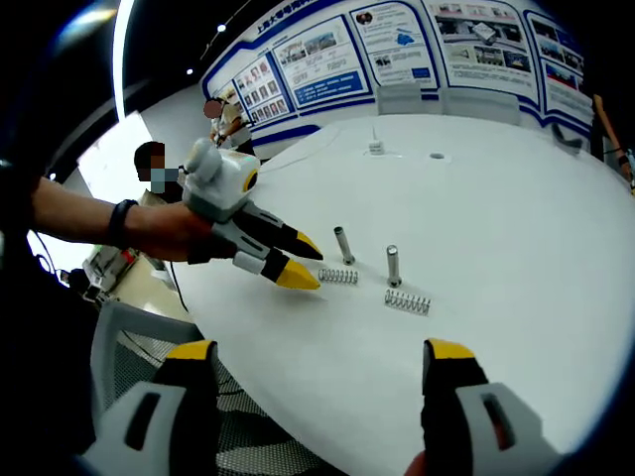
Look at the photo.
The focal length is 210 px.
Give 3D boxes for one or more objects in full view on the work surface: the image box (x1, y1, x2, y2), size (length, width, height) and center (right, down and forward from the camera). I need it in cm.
- metal pin: [386, 245, 402, 288]; [1.5, 0.9, 5.8]; [8.3, 3.3, 21.6] cm
- metal pin: [334, 226, 355, 266]; [1.4, 0.7, 5.7]; [3.5, 1.3, 26.7] cm

